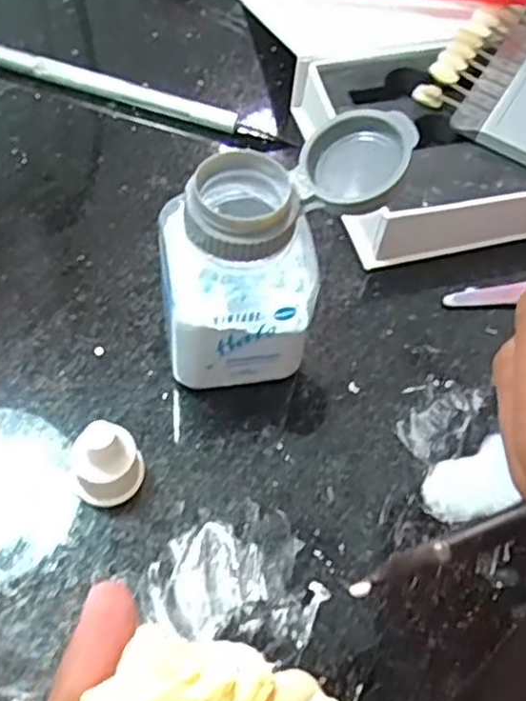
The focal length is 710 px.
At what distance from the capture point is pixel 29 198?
0.849 feet

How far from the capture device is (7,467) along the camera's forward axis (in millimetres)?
205

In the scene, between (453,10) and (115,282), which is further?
(453,10)

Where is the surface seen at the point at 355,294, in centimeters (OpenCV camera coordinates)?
(3.2, -1.9, 24.8)

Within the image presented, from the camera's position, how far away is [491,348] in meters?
0.240

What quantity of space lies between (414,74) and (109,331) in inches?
6.31

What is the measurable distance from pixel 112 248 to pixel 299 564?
12.5 cm

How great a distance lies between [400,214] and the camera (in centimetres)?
23.6

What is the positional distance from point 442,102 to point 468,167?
2.9cm

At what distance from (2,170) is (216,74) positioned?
0.102m

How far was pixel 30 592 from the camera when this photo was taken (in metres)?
0.188

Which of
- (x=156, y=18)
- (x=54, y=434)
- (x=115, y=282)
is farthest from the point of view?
(x=156, y=18)

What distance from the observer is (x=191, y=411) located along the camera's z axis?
0.219 metres

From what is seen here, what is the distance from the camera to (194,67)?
305mm

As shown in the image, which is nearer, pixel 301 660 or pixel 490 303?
pixel 301 660

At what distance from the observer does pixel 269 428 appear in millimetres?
218

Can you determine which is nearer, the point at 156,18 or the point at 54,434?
the point at 54,434

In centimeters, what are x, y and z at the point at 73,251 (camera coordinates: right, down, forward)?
(-6.6, -3.4, 24.7)

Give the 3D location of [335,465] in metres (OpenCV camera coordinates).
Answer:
(0.022, 0.034, 0.214)

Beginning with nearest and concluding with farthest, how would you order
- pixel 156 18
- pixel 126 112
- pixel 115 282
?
1. pixel 115 282
2. pixel 126 112
3. pixel 156 18

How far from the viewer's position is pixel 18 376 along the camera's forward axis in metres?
0.220

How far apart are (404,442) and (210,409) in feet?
0.199

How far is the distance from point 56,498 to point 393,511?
0.315 feet
